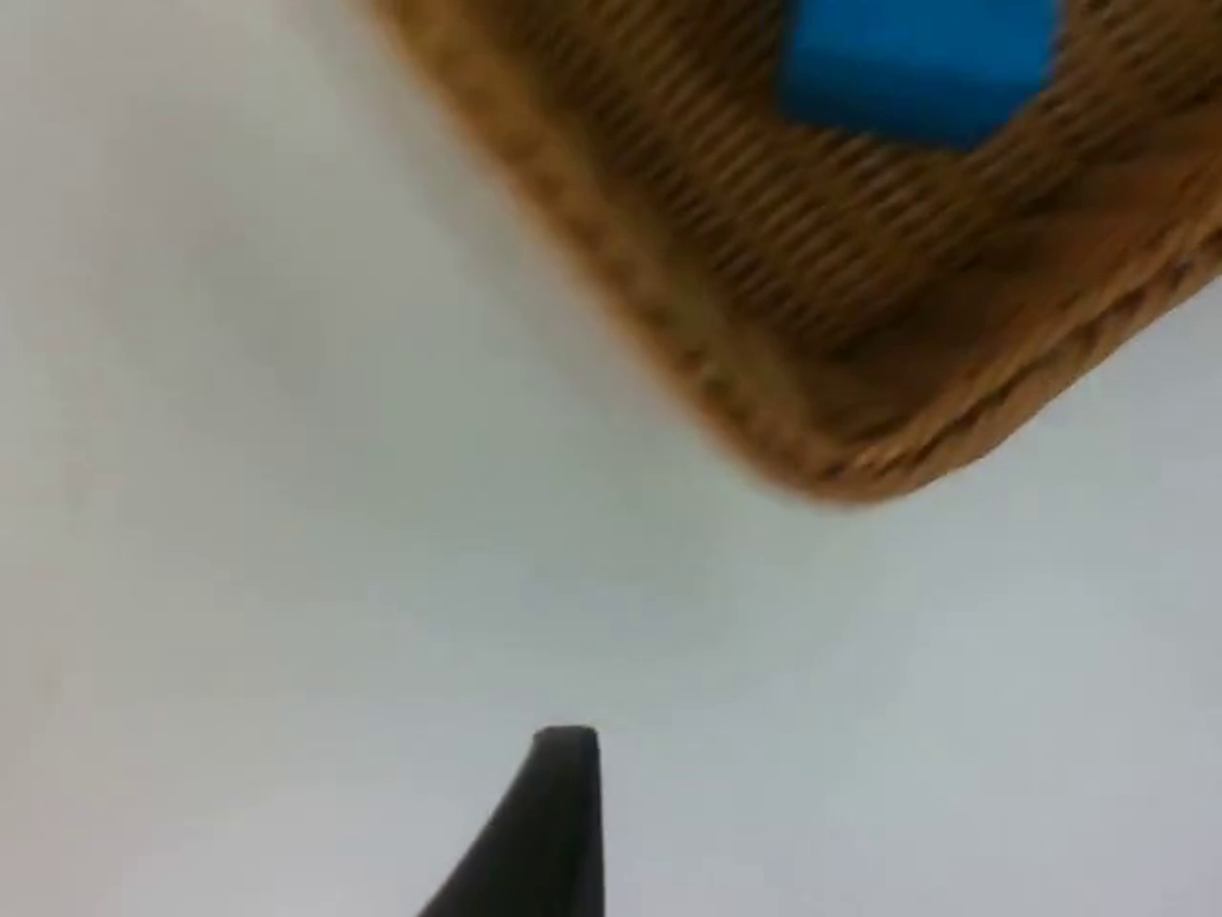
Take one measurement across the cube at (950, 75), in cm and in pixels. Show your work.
Real size ≈ 5.6 cm
Opposite edges: (778, 75), (1051, 75)
Apparent size = 1051 - 778 = 273 px
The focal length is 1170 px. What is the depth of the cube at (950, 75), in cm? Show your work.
Depth = focal length × real size / apparent size = 1170 × 5.6 / 273 = 24.0 cm
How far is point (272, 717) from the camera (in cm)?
30.6
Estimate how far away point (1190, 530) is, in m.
0.31
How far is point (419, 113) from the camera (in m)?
0.30
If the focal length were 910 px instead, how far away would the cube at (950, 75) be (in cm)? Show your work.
Depth = focal length × real size / apparent size = 910 × 5.6 / 273 = 18.7 cm
